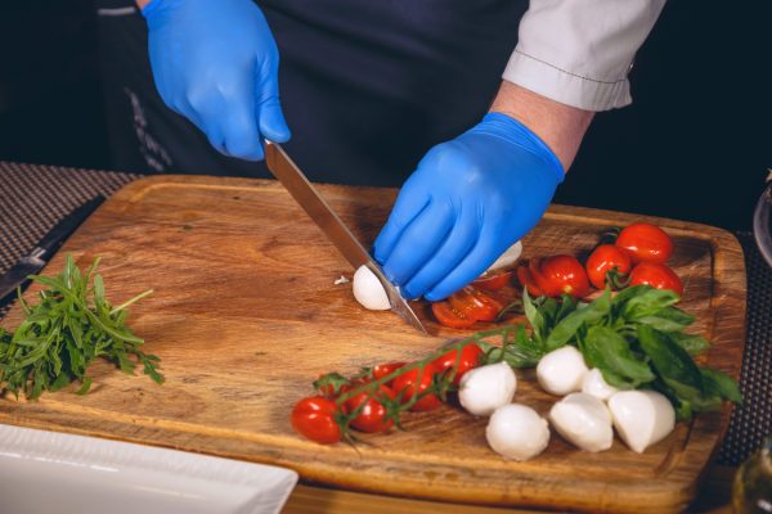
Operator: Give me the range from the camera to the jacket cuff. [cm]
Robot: 92.7 cm
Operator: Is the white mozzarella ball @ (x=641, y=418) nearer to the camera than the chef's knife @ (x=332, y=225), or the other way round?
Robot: the white mozzarella ball
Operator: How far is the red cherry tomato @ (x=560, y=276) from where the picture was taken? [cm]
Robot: 90.9 cm
